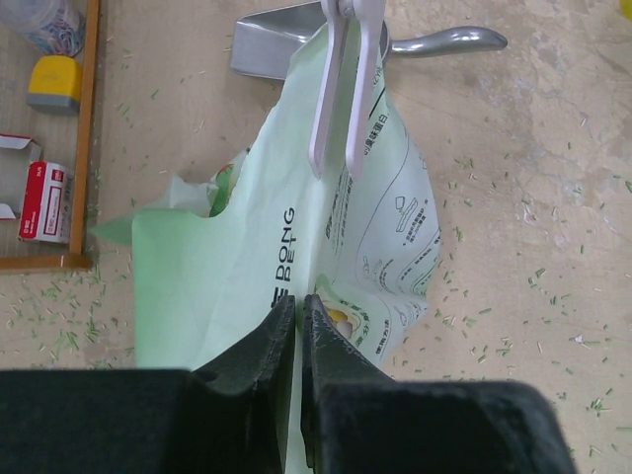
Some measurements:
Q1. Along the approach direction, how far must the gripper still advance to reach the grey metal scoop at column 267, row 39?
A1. 29.0 centimetres

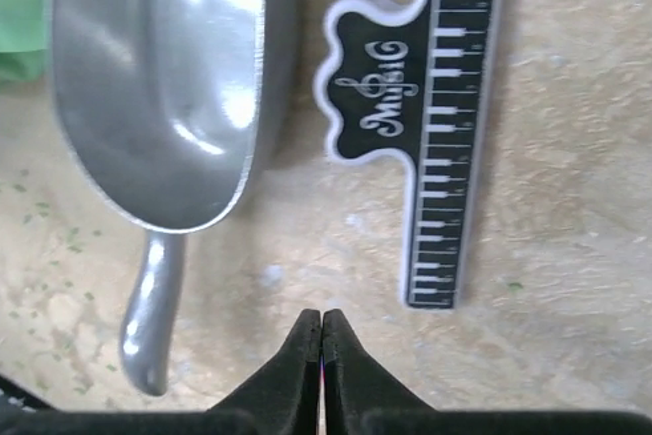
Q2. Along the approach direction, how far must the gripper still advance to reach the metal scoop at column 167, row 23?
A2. 9.2 centimetres

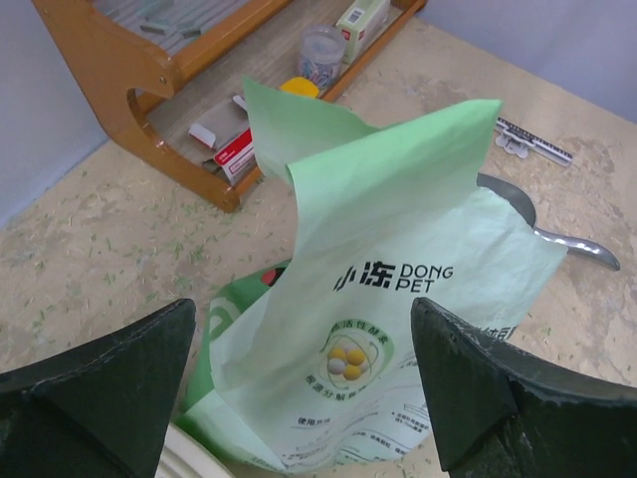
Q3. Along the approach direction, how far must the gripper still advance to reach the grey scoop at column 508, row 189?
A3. 25.7 centimetres

